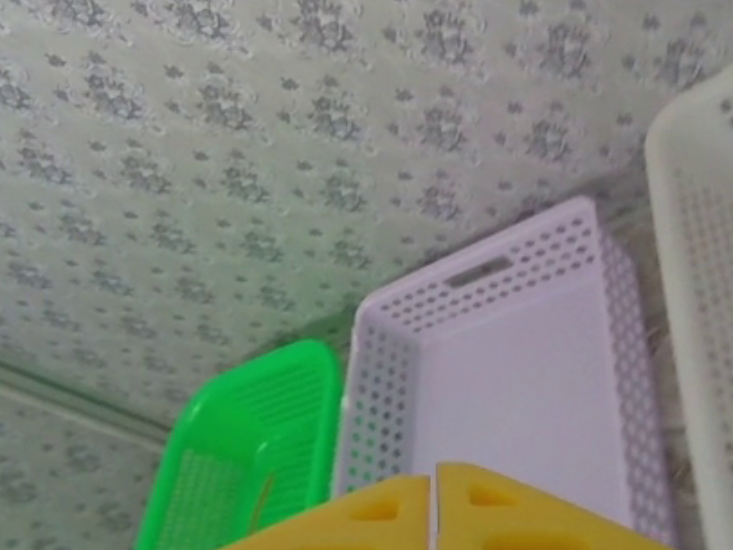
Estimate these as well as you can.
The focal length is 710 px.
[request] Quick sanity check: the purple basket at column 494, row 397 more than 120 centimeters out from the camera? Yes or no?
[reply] No.
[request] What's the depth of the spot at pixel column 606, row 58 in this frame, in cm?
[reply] Maybe 48.7 centimeters.
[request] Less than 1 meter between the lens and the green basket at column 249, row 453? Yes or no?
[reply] Yes.
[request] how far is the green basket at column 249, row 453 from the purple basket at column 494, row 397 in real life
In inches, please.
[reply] Straight line: 13.1 inches.
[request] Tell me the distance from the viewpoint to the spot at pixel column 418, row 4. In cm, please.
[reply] I'd say 46.7 centimeters.
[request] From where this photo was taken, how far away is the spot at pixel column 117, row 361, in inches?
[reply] The spot at pixel column 117, row 361 sits about 35.7 inches away.
